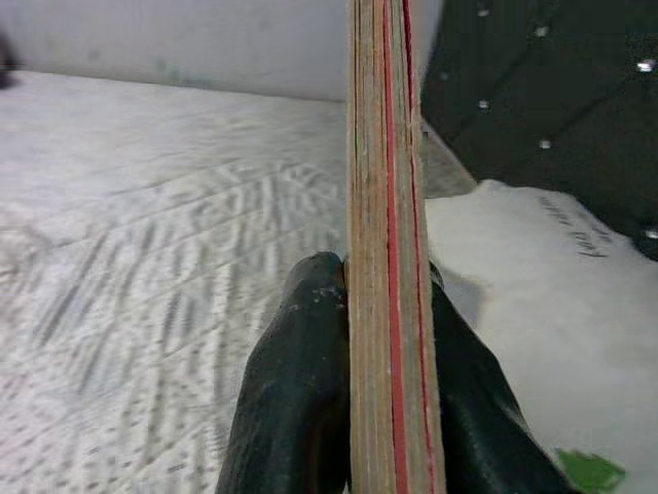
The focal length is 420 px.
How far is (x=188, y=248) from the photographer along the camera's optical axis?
2.269 feet

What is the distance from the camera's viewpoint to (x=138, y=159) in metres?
0.905

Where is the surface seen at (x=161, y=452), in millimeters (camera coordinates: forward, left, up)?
(429, 173, -213)

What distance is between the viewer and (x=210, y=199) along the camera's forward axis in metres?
0.816

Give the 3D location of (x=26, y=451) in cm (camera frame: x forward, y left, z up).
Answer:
(41.5, 30.1, -20.4)

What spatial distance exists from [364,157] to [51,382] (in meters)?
0.542

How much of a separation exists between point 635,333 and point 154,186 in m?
0.801

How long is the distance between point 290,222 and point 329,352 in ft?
2.402

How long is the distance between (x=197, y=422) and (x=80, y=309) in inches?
9.57

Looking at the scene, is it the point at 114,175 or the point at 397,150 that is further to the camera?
the point at 114,175

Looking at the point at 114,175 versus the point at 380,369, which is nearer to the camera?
the point at 380,369

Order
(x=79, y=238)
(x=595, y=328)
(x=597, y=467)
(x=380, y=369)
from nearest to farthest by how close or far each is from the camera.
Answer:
(x=380, y=369), (x=597, y=467), (x=595, y=328), (x=79, y=238)

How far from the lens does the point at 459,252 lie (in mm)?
575

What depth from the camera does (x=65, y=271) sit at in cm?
61.5

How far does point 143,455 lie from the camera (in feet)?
1.390

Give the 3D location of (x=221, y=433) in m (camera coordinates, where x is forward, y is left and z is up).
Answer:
(0.452, 0.118, -0.205)

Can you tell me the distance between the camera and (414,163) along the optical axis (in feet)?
0.232

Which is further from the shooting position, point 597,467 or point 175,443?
point 175,443

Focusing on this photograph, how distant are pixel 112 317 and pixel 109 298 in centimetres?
3.6

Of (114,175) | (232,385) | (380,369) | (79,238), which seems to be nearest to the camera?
(380,369)

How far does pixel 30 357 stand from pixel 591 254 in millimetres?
684

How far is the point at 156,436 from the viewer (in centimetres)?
44.0

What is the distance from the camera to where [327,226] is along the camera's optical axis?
0.796 m
